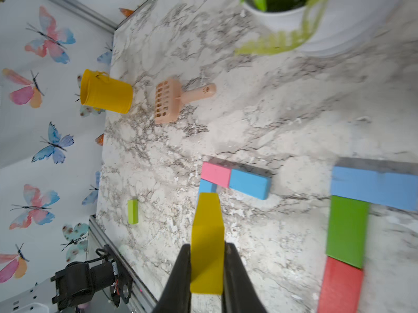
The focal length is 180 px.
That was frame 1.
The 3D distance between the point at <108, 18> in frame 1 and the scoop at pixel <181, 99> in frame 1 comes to 0.563 metres.
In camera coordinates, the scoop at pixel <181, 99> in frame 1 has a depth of 0.367 metres.
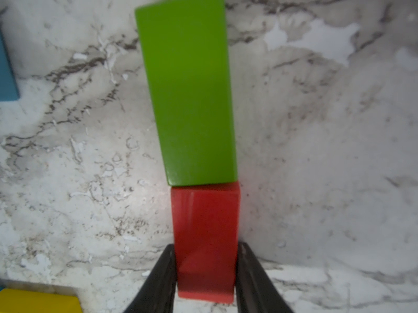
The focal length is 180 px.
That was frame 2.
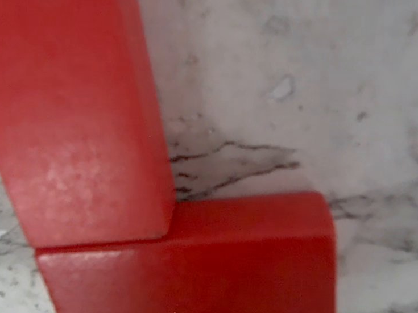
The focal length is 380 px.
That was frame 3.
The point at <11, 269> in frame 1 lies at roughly 0.571 metres from the camera.
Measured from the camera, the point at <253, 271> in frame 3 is 0.074 metres away.
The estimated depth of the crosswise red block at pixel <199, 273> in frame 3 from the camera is 0.074 metres.
